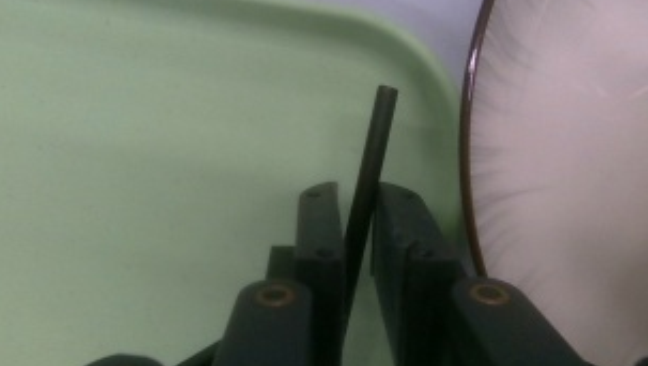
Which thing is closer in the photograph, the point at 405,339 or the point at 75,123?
the point at 405,339

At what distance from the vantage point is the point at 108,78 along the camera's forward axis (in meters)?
0.122

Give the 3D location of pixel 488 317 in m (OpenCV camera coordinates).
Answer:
(0.022, 0.018, 0.063)

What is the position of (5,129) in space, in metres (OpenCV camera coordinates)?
(-0.088, -0.015, 0.126)

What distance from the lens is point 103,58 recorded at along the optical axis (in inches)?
4.79

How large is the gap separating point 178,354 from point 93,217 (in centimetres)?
4.4

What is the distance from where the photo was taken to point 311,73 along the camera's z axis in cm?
11.7

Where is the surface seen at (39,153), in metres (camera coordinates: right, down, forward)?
(-0.078, -0.008, 0.125)

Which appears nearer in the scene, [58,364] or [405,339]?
[405,339]

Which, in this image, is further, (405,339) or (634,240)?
(634,240)

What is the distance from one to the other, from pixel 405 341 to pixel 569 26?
0.090m

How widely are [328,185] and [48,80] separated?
8.2 cm

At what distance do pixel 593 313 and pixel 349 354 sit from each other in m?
0.063

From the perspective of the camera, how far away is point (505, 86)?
114mm

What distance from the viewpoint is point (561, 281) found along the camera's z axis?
0.387ft

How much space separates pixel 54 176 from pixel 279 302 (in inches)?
3.63

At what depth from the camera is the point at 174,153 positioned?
0.122 metres

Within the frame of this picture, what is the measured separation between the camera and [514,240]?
0.116m

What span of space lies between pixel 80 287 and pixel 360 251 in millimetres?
83

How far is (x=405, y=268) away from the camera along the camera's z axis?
72mm

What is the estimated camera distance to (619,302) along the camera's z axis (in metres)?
0.119
